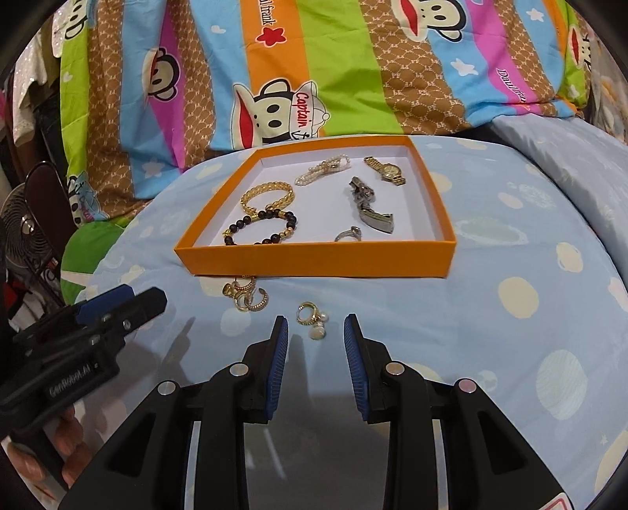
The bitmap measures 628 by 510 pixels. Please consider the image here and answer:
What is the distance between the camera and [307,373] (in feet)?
0.409

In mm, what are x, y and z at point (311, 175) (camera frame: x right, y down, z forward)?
(-5, -100, 265)

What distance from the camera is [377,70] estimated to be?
1.184ft

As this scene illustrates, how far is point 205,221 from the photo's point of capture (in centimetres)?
21.4

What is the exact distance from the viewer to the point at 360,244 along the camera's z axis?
140 millimetres

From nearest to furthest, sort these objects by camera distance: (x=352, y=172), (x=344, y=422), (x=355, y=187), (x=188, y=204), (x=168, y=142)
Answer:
(x=344, y=422), (x=355, y=187), (x=352, y=172), (x=188, y=204), (x=168, y=142)

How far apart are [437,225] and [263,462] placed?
0.192 metres

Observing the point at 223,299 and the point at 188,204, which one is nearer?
the point at 223,299

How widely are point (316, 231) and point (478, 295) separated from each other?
138 millimetres

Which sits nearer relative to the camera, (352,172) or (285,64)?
(352,172)

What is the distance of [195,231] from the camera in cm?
20.1

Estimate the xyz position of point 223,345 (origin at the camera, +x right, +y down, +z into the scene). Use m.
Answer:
(-0.061, 0.054, 0.147)

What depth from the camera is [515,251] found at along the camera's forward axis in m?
0.146

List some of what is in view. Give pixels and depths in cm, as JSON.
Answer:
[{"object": "blue spotted bedsheet", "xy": [510, 314], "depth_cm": 11.5}, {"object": "orange box", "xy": [314, 257], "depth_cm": 15.4}]

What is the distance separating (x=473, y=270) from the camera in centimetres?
14.5

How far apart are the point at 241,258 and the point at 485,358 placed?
0.171 meters

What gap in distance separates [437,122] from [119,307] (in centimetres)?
51.7

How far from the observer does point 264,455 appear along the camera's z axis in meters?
0.094
